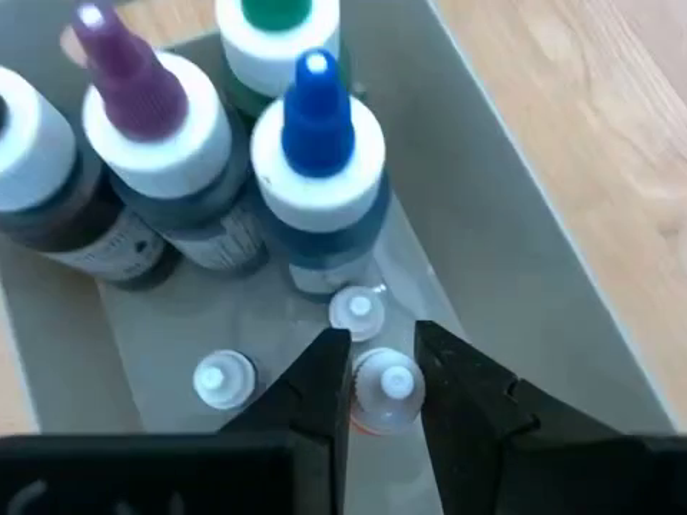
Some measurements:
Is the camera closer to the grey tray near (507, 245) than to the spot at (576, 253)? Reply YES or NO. NO
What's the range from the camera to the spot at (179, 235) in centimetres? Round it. 12 cm
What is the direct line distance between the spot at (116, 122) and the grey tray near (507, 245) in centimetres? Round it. 10 cm
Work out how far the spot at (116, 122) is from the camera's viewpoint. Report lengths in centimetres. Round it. 9 cm
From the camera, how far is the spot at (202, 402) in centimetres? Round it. 17 cm
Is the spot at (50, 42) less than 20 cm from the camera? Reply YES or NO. YES
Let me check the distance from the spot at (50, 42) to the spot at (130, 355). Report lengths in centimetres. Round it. 11 cm
